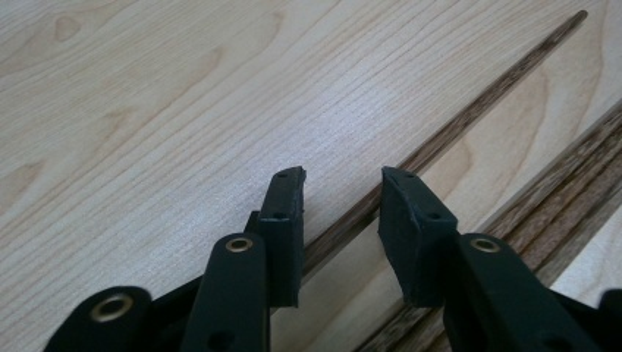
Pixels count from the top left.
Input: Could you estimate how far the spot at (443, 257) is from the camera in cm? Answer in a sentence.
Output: The range from the camera to the spot at (443, 257) is 7.3 centimeters.
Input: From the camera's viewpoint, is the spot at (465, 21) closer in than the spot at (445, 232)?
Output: No
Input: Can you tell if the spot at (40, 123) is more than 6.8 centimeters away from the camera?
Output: Yes
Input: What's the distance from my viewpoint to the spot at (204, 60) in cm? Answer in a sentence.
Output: The spot at (204, 60) is at a depth of 13.8 centimeters.
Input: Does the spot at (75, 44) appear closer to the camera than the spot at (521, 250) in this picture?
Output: No
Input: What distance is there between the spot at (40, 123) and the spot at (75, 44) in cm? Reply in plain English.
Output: Straight-line distance, the spot at (40, 123) to the spot at (75, 44): 4.1 centimeters.
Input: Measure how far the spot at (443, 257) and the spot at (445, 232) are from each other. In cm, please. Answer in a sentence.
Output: The straight-line distance between the spot at (443, 257) and the spot at (445, 232) is 0.6 centimeters.
